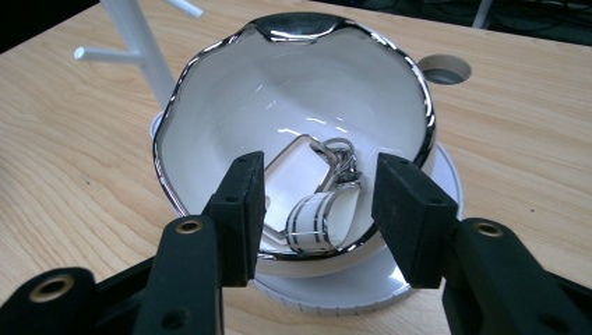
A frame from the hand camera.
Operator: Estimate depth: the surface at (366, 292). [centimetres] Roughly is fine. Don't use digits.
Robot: sixteen centimetres
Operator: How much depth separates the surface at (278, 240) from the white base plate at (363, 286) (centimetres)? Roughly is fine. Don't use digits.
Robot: four centimetres
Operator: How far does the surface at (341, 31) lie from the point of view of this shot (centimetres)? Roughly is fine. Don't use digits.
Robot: fourteen centimetres
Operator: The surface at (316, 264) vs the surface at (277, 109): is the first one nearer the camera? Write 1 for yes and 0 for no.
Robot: 1
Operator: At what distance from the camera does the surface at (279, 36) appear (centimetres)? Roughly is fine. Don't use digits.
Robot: fourteen centimetres
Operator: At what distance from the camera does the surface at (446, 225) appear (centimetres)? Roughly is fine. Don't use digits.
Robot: seven centimetres
